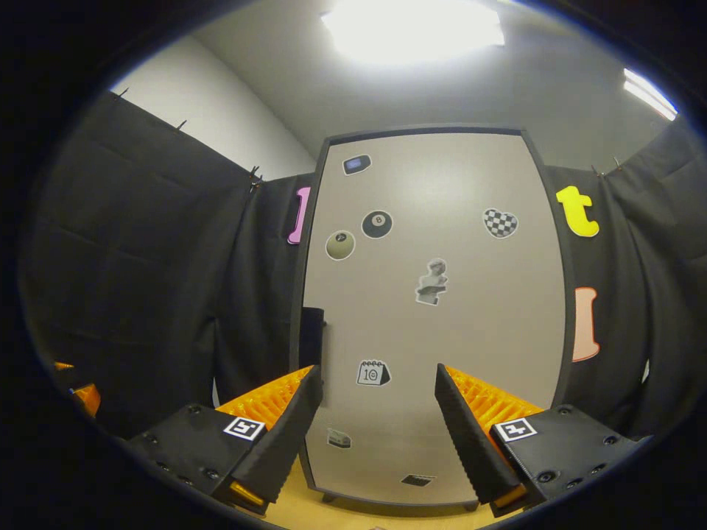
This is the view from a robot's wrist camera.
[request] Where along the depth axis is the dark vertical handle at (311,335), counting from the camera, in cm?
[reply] 27.9 centimeters
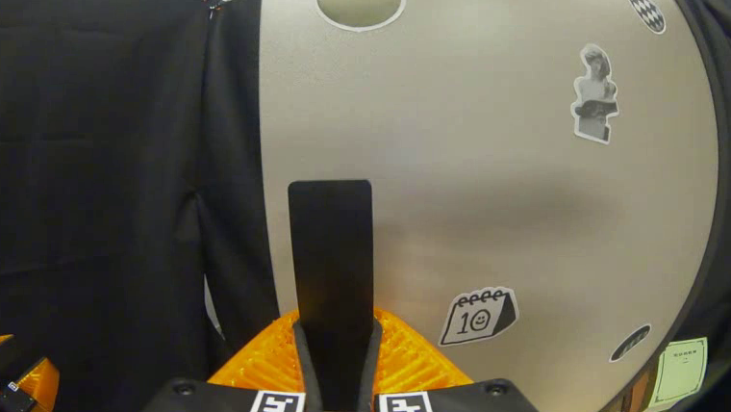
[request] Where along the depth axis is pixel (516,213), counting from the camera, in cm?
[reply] 15.2 centimeters
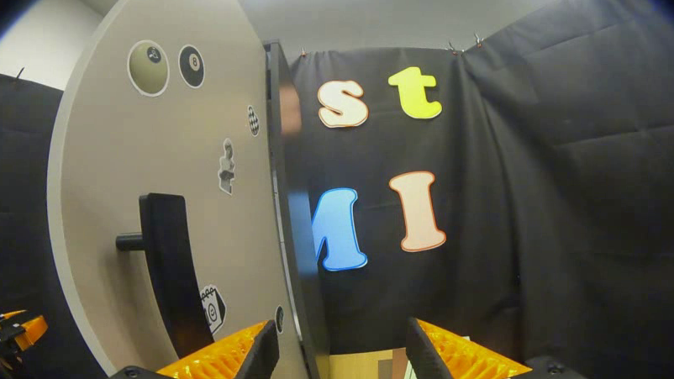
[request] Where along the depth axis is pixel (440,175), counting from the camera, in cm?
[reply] 83.0 centimeters
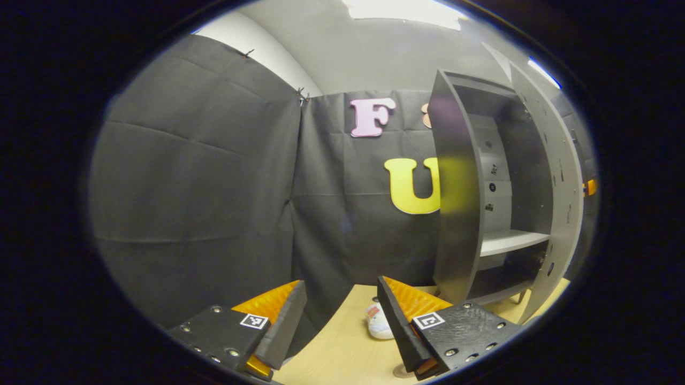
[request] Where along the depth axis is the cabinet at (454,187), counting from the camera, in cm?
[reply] 46.3 centimeters
